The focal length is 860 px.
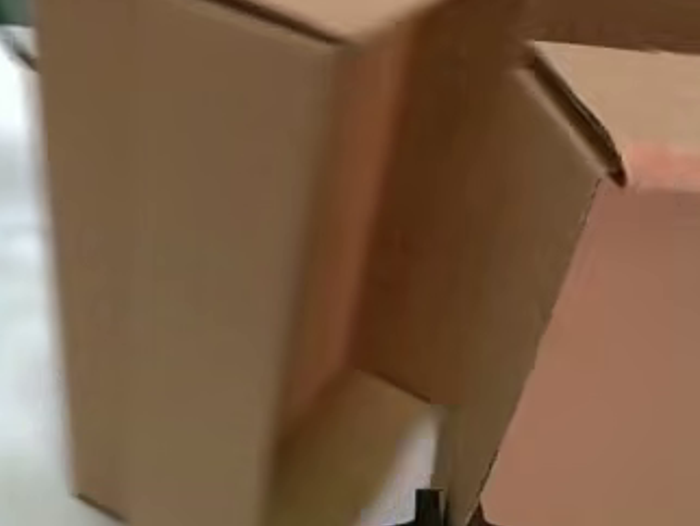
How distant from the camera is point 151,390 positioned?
238mm

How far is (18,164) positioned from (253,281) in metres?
0.380

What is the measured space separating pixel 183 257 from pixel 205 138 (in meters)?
0.034

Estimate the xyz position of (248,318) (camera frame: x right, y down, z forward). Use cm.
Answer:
(-2.4, 1.3, 20.7)

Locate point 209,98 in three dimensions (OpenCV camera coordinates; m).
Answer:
(-0.030, -0.035, 0.182)

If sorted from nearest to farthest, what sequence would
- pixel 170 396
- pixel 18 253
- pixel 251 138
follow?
pixel 251 138 < pixel 170 396 < pixel 18 253

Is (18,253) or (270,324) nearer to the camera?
(270,324)

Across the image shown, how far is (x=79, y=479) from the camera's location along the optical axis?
0.334 meters

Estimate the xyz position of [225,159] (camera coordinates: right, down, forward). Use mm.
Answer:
(-27, -23, 188)

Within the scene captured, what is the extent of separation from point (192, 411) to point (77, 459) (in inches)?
4.56

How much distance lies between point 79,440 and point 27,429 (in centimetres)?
5.5

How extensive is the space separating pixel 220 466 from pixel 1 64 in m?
0.501

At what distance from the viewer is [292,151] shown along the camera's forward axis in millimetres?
178

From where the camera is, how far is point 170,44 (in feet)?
0.592

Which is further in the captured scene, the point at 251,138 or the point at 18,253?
the point at 18,253

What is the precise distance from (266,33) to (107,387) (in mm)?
170

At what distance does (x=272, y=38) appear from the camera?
0.549 feet

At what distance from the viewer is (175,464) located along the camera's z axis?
0.811 feet

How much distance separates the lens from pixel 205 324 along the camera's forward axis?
0.216m

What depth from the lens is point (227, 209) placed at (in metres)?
0.195

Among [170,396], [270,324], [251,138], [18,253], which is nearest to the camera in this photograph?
[251,138]

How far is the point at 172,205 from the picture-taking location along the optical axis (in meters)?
0.202
